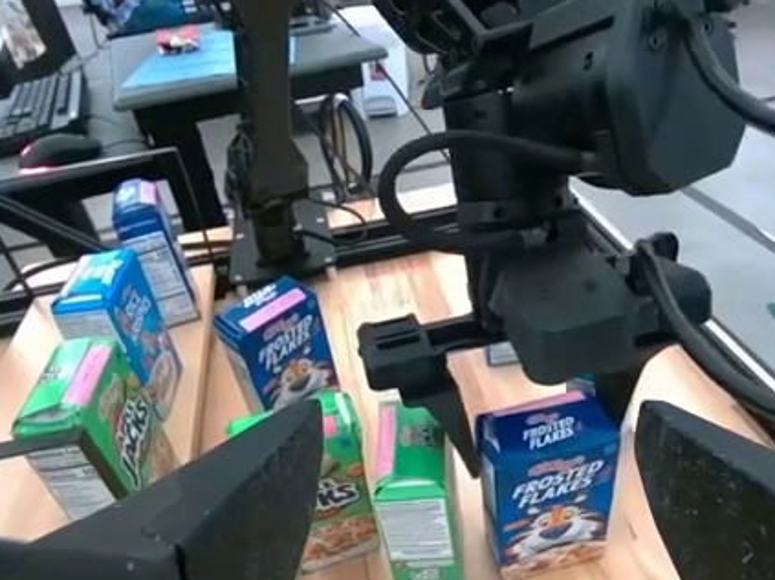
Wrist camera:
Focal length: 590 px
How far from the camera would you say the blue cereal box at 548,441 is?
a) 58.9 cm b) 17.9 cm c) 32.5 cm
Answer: c
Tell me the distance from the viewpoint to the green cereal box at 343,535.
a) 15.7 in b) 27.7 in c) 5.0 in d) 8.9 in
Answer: a
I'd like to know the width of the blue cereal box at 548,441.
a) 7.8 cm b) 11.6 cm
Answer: a
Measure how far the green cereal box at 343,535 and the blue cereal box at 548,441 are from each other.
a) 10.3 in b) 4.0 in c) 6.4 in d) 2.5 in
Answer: c
